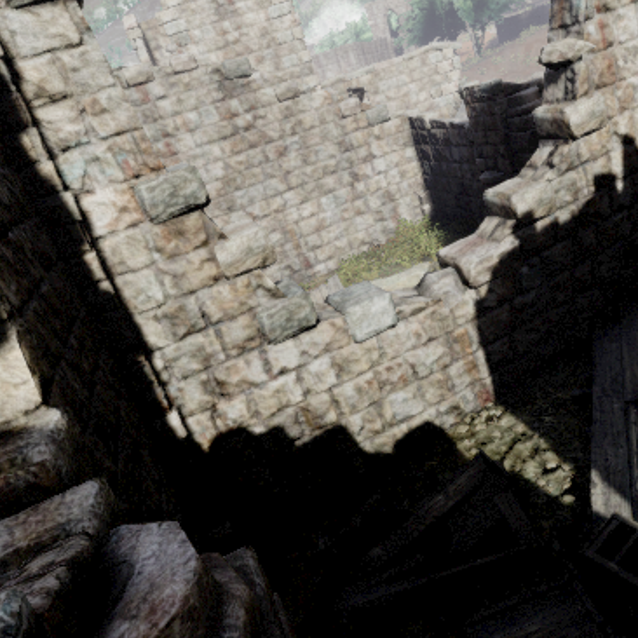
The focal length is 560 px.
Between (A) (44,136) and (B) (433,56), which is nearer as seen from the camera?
(A) (44,136)

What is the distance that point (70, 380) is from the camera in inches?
165

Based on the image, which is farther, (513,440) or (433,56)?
(433,56)

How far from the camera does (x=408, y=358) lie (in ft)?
25.3

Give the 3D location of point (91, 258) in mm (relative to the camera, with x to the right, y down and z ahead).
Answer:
(-2347, -657, 5928)

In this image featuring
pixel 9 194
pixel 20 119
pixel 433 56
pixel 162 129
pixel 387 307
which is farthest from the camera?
pixel 433 56

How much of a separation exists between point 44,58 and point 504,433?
711cm

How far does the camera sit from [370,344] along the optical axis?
747 centimetres

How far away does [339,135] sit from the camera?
1589 cm

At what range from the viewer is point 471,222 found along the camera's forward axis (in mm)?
15188

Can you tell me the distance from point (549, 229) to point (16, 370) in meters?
7.03

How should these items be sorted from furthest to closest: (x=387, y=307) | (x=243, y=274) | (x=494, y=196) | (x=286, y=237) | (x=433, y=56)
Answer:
(x=433, y=56) > (x=286, y=237) > (x=494, y=196) > (x=387, y=307) > (x=243, y=274)

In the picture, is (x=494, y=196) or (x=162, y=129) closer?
(x=494, y=196)

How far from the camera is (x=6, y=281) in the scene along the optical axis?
3.66 meters

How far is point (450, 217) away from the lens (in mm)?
16482

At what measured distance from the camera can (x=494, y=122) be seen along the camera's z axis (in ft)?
39.0

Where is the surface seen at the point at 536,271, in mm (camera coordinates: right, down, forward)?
(3216, -732, 8001)

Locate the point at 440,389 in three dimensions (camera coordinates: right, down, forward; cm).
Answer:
(176, 97, 801)

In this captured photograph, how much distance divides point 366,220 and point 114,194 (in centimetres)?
1152

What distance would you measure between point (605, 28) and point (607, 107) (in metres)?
1.07

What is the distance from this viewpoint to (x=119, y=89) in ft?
19.1

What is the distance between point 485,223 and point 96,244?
5.40 metres

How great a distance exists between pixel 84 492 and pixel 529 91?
38.5ft
